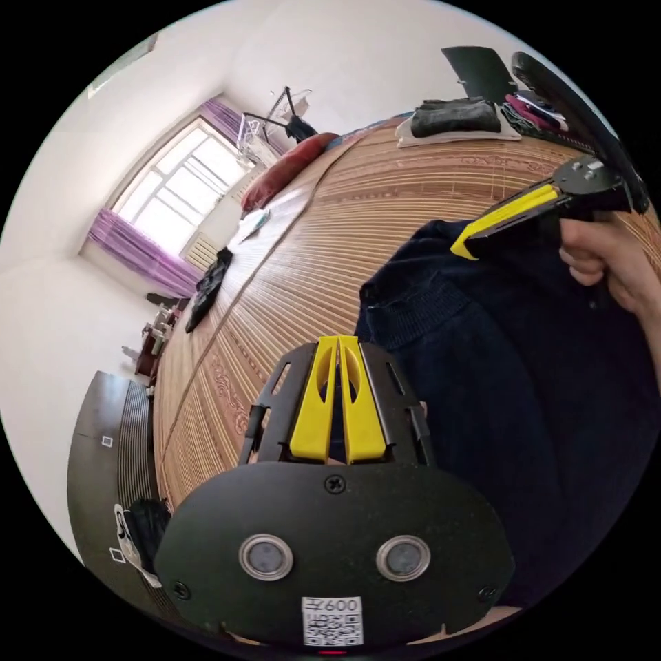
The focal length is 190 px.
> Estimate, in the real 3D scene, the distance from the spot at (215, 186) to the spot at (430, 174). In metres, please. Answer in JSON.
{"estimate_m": 5.708}
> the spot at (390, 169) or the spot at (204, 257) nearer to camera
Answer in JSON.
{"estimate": "spot at (390, 169)"}
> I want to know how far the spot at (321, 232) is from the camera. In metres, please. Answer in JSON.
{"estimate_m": 0.532}
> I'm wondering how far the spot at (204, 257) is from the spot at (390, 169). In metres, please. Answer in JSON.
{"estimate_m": 5.320}
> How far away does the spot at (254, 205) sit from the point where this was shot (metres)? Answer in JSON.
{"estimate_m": 1.247}
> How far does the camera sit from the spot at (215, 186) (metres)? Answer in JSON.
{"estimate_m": 3.496}
